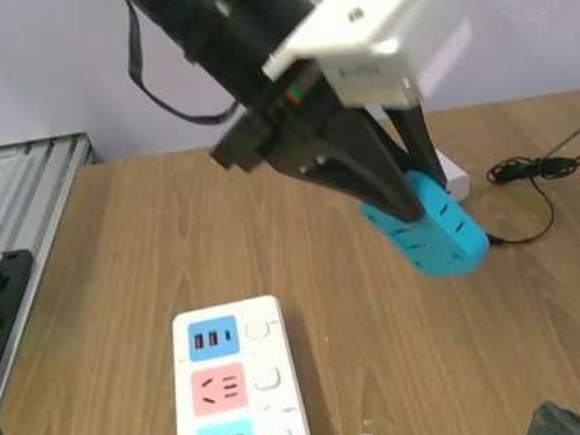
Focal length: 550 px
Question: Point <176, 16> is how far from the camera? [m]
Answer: Around 0.241 meters.

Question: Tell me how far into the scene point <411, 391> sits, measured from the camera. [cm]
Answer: Around 35.7 centimeters.

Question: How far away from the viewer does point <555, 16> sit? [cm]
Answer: Around 62.6 centimeters.

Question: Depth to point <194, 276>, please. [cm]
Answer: Around 46.4 centimeters.

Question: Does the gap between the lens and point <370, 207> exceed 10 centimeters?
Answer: Yes.

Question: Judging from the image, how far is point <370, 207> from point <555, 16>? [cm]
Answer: Around 45.7 centimeters.

